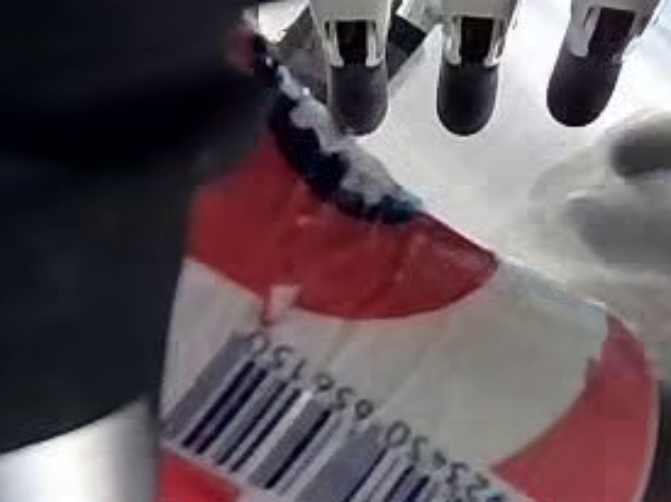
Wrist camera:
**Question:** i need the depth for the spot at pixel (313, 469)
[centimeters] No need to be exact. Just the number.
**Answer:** 12

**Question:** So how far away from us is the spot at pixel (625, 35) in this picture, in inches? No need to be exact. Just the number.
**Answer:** 6

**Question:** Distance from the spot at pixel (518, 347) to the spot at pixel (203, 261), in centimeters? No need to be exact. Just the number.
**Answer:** 6

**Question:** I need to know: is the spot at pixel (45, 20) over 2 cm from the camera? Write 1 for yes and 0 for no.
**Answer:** 1

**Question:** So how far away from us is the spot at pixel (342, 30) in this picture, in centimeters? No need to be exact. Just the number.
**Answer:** 16

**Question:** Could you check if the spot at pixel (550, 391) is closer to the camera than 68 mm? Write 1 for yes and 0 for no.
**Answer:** 0

